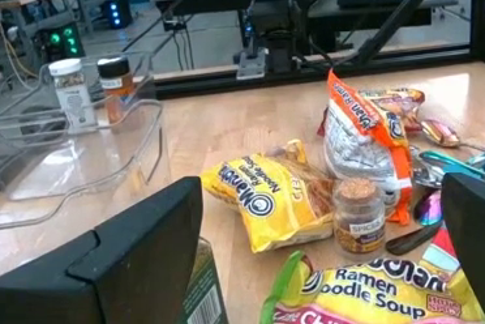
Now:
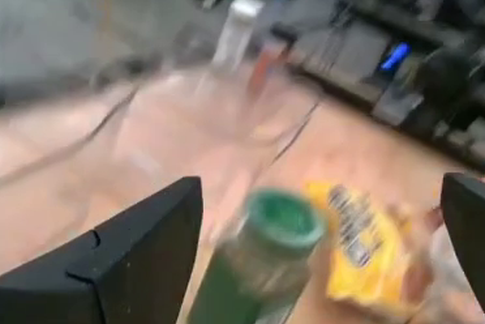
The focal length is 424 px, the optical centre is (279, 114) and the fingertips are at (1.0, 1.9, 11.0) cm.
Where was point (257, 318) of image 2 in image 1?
[192, 307]
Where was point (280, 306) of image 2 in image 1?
[204, 287]
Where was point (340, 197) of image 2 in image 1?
[227, 171]
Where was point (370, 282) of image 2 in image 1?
[283, 220]
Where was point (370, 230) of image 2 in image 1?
[264, 179]
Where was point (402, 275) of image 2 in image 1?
[306, 196]
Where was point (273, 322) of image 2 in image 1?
[207, 303]
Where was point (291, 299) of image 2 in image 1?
[210, 277]
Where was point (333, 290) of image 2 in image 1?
[257, 246]
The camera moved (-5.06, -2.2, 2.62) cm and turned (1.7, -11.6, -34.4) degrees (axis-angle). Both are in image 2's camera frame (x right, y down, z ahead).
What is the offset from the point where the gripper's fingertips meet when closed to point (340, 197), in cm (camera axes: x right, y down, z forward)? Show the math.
Match in image 1: (227, 171)
Lens distortion: small
With the camera's turn undone = (227, 171) rotated by (-1.7, 11.6, 34.4) degrees = (281, 168)
Disparity in x = 281 - 340 = -59 px
Pixels from centre = 281 - 279 = 2 px
Depth = (focal length × move right - pixels from centre × move ahead) / disparity = (424 × (-5.06) - 2 × 2.62) / (-59) = (-2145.44 - 5.24) / (-59) = -2150.68 / (-59) = 36.5 cm
Right of the camera = (x - centre x) × depth / focal length = (340 - 279) × 36.5 / 424 = 5.3 cm
Down from the camera = (y - centre y) × depth / focal length = (197 - 114) × 36.5 / 424 = 7.1 cm
From the fingertips = (right, down, depth) - fingertips = (5.3, 7.1, 36.5) - (1.0, 1.9, 11.0) = (4.3, 5.2, 25.5) cm
Between the fingers? no
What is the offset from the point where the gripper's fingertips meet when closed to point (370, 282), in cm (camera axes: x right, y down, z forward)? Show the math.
Match in image 1: (283, 220)
Lens distortion: small
With the camera's turn undone = (283, 220) rotated by (-1.7, 11.6, 34.4) degrees = (299, 242)
Disparity in x = 299 - 370 = -71 px
Pixels from centre = 299 - 279 = 20 px
Depth = (focal length × move right - pixels from centre × move ahead) / disparity = (424 × (-5.06) - 20 × 2.62) / (-71) = (-2145.44 - 52.4) / (-71) = -2197.84 / (-71) = 31.0 cm
Right of the camera = (x - centre x) × depth / focal length = (370 - 279) × 31.0 / 424 = 6.7 cm
Down from the camera = (y - centre y) × depth / focal length = (282 - 114) × 31.0 / 424 = 12.3 cm
From the fingertips = (right, down, depth) - fingertips = (6.7, 12.3, 31.0) - (1.0, 1.9, 11.0) = (5.7, 10.4, 20.0) cm
Between the fingers? no
